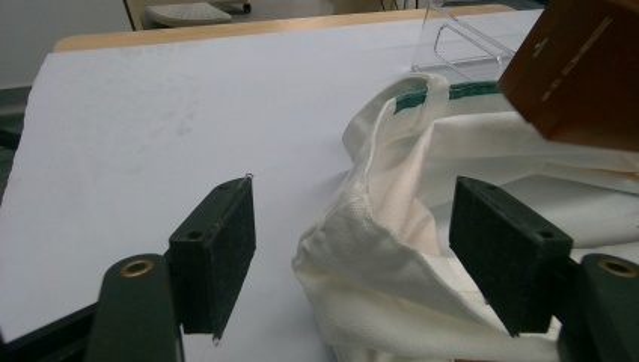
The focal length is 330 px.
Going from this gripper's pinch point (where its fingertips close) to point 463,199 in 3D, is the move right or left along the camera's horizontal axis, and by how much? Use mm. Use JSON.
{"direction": "right", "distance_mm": 33}

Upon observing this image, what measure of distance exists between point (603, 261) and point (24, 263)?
0.262 m

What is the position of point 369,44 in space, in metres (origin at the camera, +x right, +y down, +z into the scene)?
(0.067, -0.182, 0.435)

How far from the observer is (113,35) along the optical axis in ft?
1.391

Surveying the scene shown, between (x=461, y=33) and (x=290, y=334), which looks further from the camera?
(x=461, y=33)

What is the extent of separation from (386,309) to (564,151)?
0.185m

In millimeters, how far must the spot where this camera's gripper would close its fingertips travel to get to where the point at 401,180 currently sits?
67

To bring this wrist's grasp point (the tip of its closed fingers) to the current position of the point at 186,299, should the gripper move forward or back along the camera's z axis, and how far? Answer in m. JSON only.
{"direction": "back", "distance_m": 0.045}

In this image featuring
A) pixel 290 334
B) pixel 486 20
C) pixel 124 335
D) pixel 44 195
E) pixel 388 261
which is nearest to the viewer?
pixel 124 335

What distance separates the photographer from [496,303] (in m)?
0.081

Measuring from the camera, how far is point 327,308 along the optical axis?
0.425 ft

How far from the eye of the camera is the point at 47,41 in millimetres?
1109

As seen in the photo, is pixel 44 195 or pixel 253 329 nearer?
pixel 253 329

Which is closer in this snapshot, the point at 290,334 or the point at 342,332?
the point at 342,332

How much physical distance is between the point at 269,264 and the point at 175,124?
16.5 centimetres

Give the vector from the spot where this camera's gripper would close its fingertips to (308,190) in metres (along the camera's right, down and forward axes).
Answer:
(-0.018, 0.000, 0.131)

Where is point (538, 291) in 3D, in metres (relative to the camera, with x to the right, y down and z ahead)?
(0.047, 0.024, 0.070)

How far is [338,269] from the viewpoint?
122mm

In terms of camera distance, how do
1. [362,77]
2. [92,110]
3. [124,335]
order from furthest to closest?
[362,77]
[92,110]
[124,335]

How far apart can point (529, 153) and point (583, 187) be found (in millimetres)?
70

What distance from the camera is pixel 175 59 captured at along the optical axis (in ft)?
1.207

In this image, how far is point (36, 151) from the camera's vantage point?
25.3 centimetres

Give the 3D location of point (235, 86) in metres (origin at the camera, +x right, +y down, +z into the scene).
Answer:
(-0.087, -0.098, 0.338)

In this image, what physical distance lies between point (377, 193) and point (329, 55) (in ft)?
0.938

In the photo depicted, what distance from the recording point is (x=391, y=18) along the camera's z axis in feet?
1.832

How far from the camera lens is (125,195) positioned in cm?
22.9

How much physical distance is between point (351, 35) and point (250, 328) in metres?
0.404
